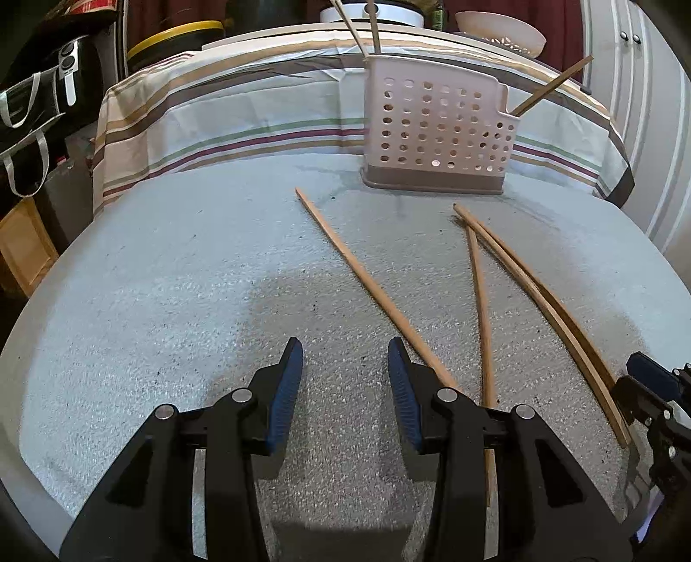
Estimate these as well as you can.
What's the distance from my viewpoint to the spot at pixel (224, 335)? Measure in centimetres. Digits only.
13.9
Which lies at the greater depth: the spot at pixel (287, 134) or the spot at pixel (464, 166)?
spot at pixel (287, 134)
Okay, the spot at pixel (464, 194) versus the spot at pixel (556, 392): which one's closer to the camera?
spot at pixel (556, 392)
